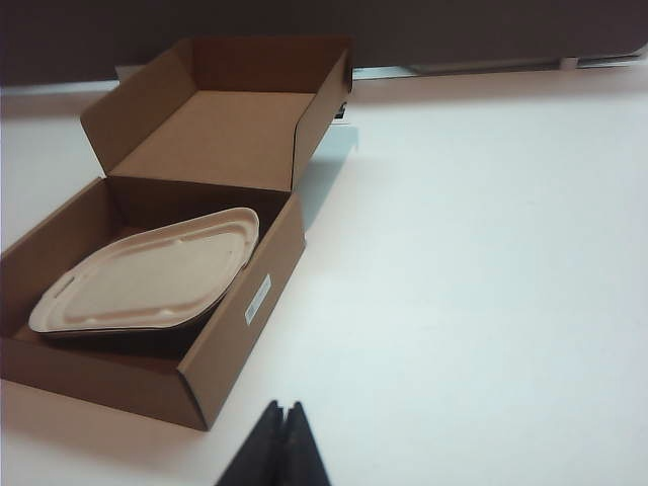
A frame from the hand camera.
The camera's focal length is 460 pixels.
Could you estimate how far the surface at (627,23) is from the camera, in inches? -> 24.6 inches.
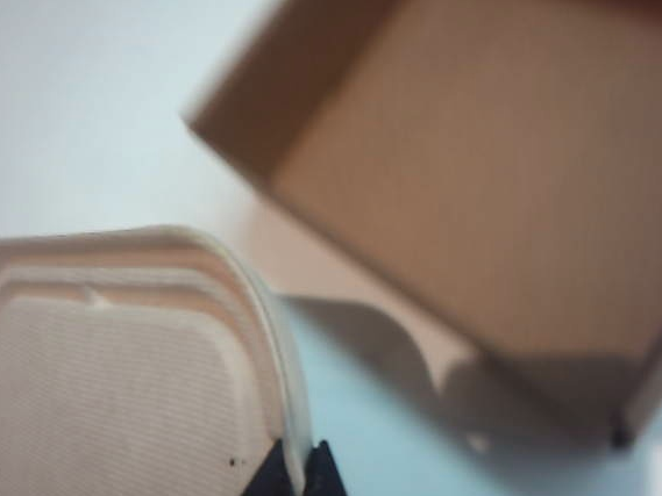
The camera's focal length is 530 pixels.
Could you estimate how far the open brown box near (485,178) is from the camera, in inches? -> 9.5 inches.
